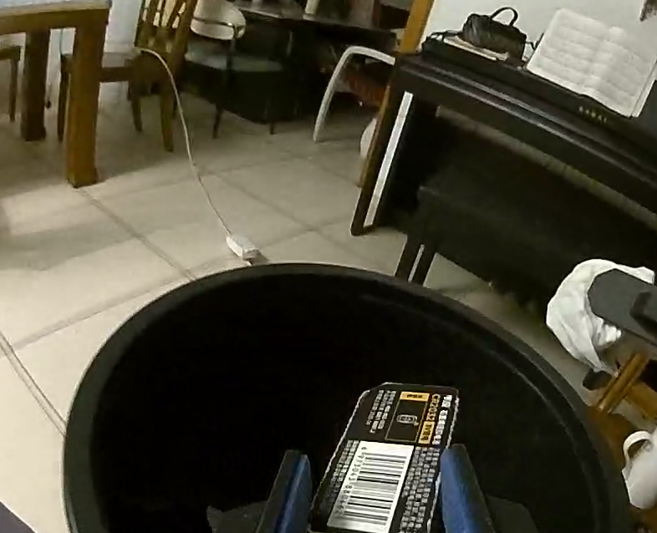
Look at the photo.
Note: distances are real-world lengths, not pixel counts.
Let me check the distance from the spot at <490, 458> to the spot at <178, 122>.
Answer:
Straight line: 2931 mm.
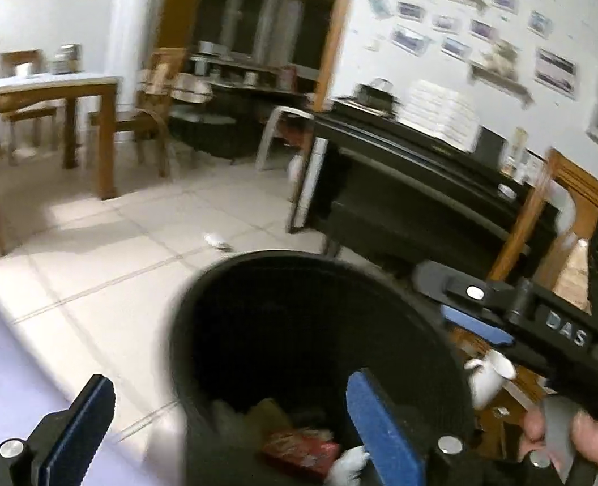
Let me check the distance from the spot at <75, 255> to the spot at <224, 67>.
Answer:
Straight line: 3109 mm.
